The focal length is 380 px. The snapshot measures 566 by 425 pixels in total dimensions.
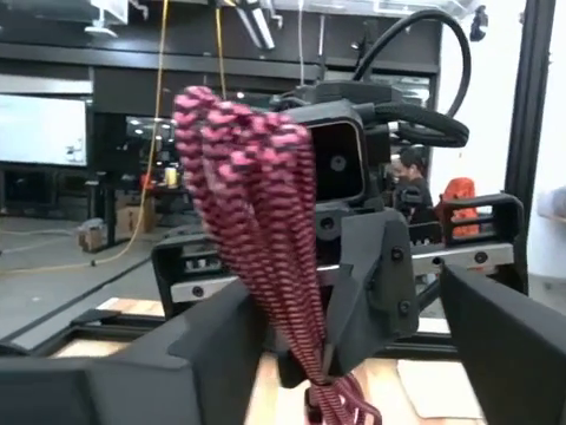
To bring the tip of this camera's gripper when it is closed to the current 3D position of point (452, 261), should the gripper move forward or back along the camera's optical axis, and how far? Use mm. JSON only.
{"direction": "forward", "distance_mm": 77}

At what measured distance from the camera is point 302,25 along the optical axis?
4.358 metres

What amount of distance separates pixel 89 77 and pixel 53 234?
1984mm

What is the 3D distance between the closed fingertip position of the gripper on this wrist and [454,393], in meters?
0.534

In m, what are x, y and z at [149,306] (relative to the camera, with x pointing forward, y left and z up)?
(0.813, 0.273, -0.193)

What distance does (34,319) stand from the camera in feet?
8.820

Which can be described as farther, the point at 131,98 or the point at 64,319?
the point at 131,98

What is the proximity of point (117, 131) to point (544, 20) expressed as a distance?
14.421 feet

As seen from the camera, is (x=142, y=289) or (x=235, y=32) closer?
(x=142, y=289)

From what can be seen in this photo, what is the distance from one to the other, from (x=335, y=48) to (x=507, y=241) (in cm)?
463.6

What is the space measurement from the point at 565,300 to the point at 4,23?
6.488 metres

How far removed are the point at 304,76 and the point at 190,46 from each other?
1.327 metres

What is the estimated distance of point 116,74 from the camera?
446.4cm

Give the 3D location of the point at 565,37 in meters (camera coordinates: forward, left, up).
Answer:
(3.275, -2.610, 1.624)

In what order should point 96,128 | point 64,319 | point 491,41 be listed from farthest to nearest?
point 96,128, point 491,41, point 64,319

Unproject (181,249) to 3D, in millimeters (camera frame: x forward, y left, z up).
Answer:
(196, 50, -19)

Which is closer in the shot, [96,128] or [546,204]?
[546,204]

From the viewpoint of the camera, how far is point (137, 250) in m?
4.421

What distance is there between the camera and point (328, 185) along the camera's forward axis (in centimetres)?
19.3

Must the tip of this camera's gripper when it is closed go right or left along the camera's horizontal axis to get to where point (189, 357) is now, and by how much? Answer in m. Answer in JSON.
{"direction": "left", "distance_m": 0.035}

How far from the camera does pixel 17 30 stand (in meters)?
4.498

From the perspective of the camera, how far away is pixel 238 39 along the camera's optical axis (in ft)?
14.464

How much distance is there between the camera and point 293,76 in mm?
4420

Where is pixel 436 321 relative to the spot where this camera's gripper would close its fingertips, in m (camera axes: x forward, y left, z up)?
(0.663, -0.303, -0.209)

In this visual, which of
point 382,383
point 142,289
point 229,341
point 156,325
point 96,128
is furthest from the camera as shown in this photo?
point 96,128

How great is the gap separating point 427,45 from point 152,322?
15.074 ft

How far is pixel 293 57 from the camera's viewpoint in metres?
4.404
